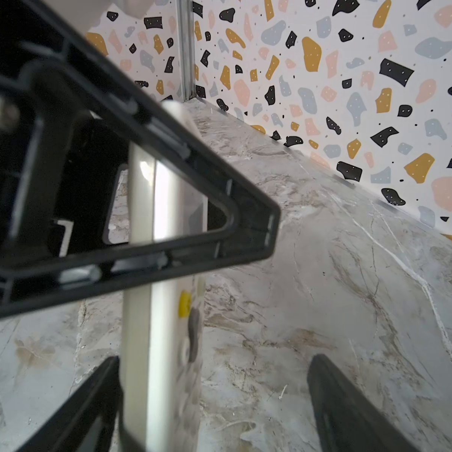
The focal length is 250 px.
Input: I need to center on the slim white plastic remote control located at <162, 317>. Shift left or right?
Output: Left.
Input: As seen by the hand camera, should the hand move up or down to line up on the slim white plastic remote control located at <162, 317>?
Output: Up.
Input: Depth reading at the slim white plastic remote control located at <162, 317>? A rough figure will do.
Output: 0.07 m.
